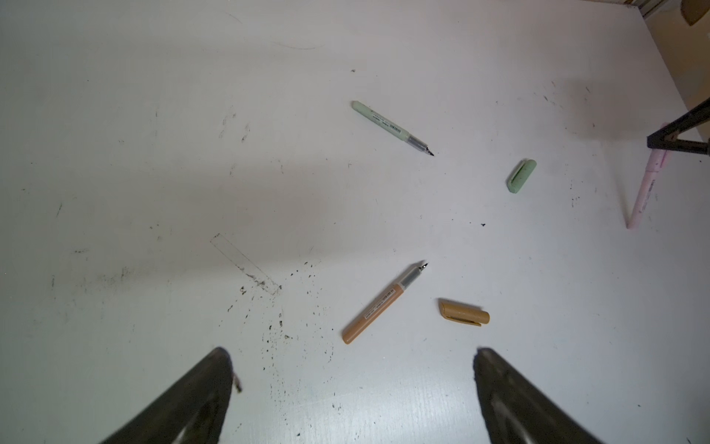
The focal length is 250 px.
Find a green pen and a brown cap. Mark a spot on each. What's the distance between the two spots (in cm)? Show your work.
Green pen: at (387, 124), depth ≈ 32.0 cm
Brown cap: at (464, 313), depth ≈ 27.4 cm
Offset in the image plane ≈ 22.7 cm
Depth offset = 32.0 - 27.4 = 4.6 cm
Straight-line distance = √(offset in the image plane² + depth offset²) = √(22.7² + 4.6²) = 23.2 cm
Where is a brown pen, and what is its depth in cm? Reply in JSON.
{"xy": [381, 305], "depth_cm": 26.7}
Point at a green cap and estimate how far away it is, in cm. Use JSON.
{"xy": [521, 175], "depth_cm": 33.9}
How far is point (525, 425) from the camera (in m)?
0.068
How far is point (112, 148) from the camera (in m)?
0.260
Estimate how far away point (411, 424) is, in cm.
24.6
